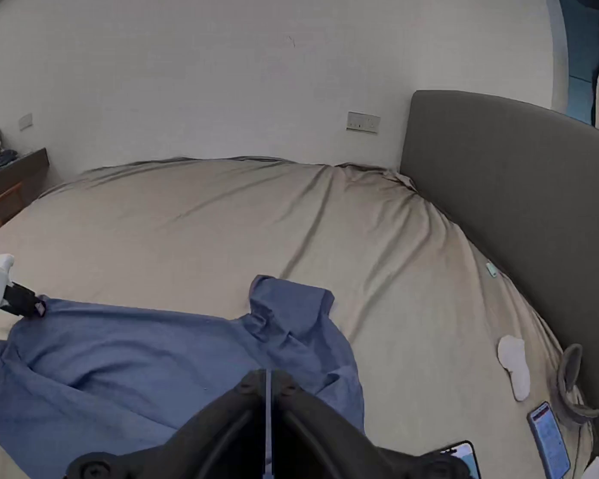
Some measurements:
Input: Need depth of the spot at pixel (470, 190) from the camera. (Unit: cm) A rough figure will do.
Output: About 75 centimeters.
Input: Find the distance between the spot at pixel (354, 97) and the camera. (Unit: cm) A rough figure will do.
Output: About 114 centimeters.
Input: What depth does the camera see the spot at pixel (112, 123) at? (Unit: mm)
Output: About 1035 millimeters.
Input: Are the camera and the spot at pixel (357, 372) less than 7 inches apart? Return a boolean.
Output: False
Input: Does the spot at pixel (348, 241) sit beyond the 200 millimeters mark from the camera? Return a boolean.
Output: True
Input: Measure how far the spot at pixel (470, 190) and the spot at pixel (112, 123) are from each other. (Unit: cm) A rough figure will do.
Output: About 175 centimeters.
